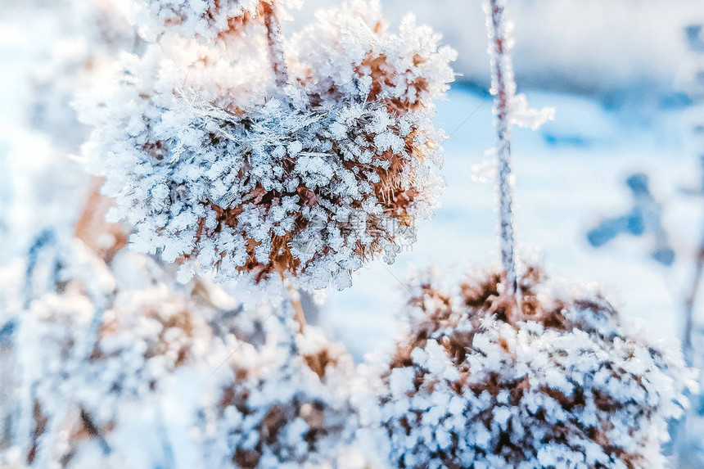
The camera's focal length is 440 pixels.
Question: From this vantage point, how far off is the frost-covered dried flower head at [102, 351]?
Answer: Depth: 3.3 in.

